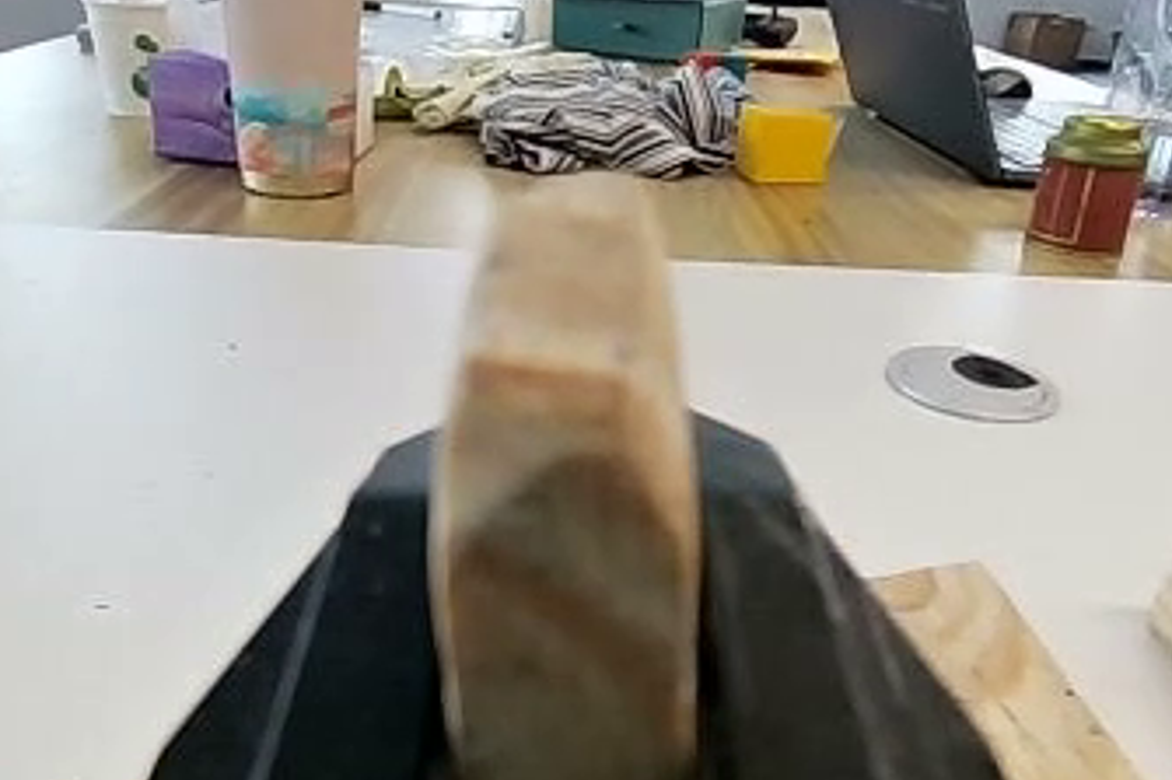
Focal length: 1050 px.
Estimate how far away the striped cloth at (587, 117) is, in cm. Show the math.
Real span ≈ 16.1 cm
Edge pixels: (480, 114), (736, 122)
Span in the image = √((736 - 480)² + (122 - 114)²) = 256 px
Distance from the camera = focal length · real span / span in the image = 1050 · 16.1 / 256 = 66.0 cm
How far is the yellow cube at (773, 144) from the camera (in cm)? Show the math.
Real span ≈ 5.6 cm
Edge pixels: (738, 141), (832, 150)
Span in the image = √((832 - 738)² + (150 - 141)²) = 94 px
Distance from the camera = focal length · real span / span in the image = 1050 · 5.6 / 94 = 62.6 cm
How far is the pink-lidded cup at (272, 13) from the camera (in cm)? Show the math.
Real span ≈ 6.6 cm
Edge pixels: (225, 13), (358, 13)
Span in the image = 358 - 225 = 133 px
Distance from the camera = focal length · real span / span in the image = 1050 · 6.6 / 133 = 52.1 cm
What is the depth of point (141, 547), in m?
0.227
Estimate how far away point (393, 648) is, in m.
0.063
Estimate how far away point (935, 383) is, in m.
0.319
